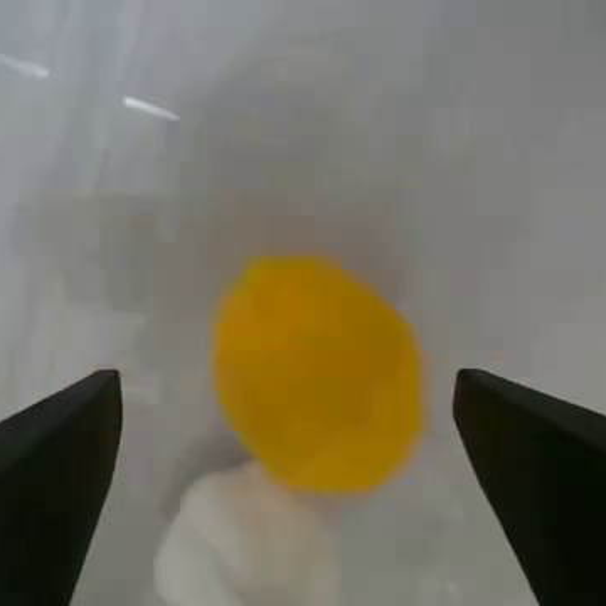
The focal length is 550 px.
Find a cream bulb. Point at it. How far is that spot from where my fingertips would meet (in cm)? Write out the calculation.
Where the fingertips would meet: at (289, 404), depth ~ 11.0 cm
Cream bulb: at (234, 539), depth ~ 18.1 cm
Forward = object depth - fingertip depth = 18.1 - 11.0 = 7.1 cm
Right of the fingertips ~ -1.1 cm
Down from the fingertips ~ 5.8 cm
Distance = sqrt(forward**2 + right**2 + down**2) = sqrt(7.1**2 + (-1.1)**2 + 5.8**2) = 9.2 cm
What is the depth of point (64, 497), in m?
0.080
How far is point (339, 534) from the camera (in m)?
0.182
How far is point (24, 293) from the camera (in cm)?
15.5
